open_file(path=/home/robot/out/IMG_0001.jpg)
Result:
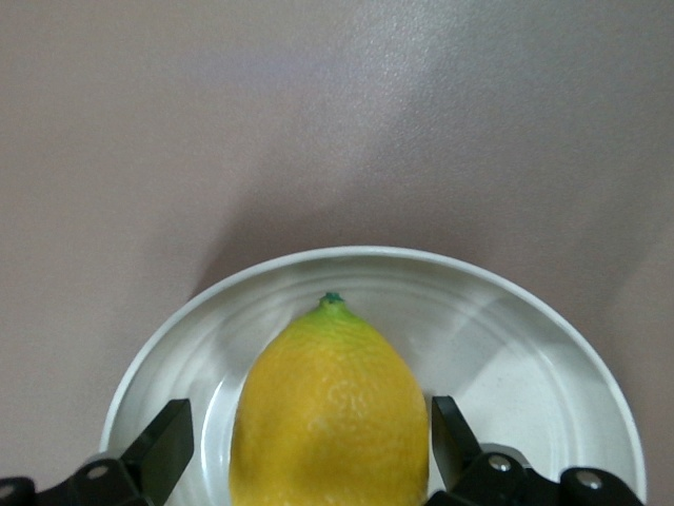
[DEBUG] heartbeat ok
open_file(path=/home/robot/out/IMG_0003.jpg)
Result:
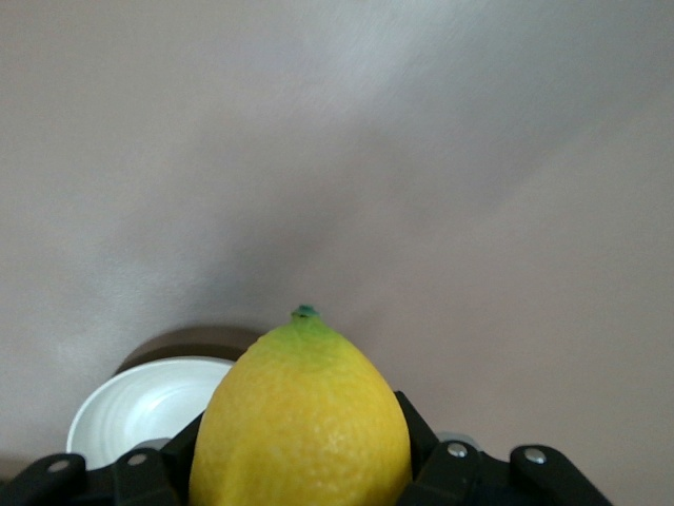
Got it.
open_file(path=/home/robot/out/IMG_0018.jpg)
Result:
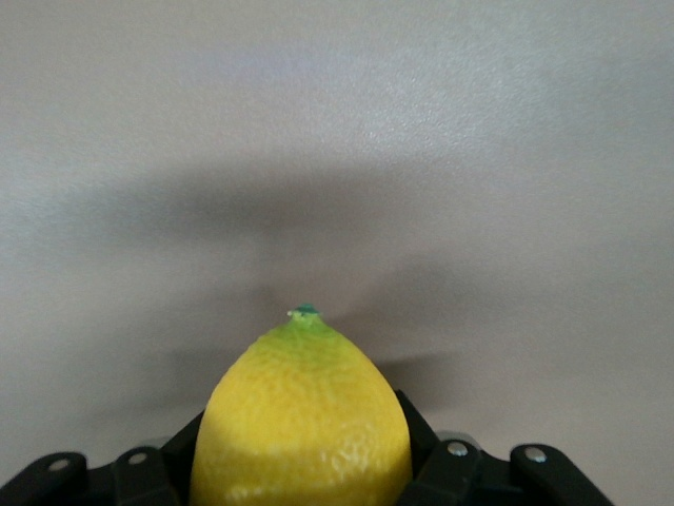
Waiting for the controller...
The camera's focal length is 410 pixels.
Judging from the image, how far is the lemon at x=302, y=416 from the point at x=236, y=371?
About 0.030 m
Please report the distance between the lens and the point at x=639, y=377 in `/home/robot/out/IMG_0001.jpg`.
About 0.161 m
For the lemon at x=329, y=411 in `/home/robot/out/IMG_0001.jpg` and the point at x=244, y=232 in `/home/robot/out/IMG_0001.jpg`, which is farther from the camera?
The point at x=244, y=232 in `/home/robot/out/IMG_0001.jpg`
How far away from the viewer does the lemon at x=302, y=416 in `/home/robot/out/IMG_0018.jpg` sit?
About 0.111 m
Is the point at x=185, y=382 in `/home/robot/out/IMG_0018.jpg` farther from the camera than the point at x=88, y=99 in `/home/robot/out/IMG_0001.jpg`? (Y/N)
Y
